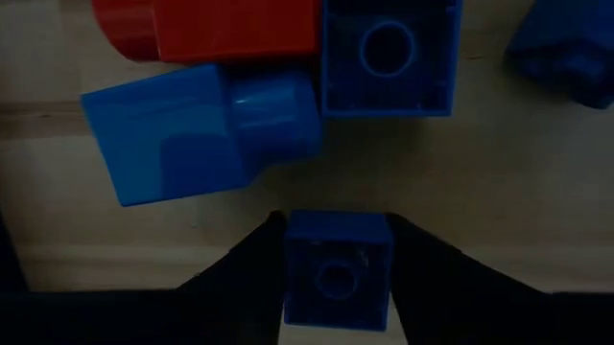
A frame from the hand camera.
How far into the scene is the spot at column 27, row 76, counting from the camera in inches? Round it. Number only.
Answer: 4
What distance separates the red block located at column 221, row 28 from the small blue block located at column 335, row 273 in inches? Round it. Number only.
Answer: 3
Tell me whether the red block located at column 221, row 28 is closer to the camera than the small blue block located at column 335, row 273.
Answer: Yep
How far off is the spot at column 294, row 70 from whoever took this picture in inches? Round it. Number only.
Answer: 3
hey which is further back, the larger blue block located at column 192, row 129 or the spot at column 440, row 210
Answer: spot at column 440, row 210
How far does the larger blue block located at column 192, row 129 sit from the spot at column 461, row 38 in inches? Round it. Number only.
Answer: 3
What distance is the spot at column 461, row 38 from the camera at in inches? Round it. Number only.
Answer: 3
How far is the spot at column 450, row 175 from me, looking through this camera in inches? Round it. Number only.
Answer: 4
